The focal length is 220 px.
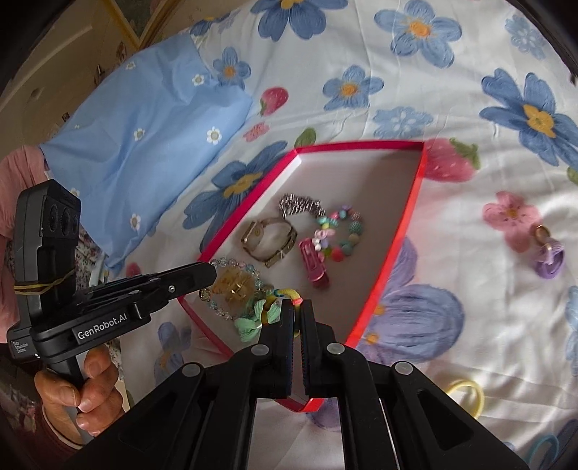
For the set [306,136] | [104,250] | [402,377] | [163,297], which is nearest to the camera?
[402,377]

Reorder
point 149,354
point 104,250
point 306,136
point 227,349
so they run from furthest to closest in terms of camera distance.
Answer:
1. point 104,250
2. point 306,136
3. point 149,354
4. point 227,349

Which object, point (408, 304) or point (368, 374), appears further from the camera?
point (408, 304)

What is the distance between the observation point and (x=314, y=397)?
0.07m

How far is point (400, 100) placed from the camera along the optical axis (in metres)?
0.34

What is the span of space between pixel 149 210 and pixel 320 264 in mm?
498

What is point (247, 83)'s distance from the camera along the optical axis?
1.793 feet

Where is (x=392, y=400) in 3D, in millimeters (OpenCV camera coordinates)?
(37, 56, 62)

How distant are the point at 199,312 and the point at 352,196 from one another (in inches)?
8.89

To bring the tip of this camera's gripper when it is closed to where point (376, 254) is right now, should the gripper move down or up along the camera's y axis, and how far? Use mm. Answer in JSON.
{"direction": "up", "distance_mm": 30}

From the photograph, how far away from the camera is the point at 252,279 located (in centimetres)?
22.5

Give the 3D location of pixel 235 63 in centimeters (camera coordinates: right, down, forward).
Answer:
(-18.0, -57.5, 49.9)

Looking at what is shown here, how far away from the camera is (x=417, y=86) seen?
1.024 feet

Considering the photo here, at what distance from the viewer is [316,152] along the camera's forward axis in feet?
1.07

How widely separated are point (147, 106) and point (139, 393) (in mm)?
824

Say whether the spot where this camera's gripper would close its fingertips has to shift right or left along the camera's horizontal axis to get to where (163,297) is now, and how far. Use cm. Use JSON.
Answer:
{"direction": "left", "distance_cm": 8.5}

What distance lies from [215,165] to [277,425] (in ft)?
1.85

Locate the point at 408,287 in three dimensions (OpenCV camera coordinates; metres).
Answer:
(0.094, 0.032, 0.162)

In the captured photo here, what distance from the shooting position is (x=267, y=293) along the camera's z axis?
204mm

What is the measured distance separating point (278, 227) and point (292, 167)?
0.13 metres

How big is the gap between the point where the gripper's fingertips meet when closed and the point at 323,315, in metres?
0.06

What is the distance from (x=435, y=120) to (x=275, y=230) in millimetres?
333

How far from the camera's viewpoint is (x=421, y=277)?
161mm

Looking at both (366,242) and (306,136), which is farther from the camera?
(306,136)

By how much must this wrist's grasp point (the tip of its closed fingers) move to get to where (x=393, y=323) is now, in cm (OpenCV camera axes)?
(7.7, 2.2, 2.3)

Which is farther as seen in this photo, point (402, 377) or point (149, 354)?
point (149, 354)

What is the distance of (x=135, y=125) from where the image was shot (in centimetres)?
52.5
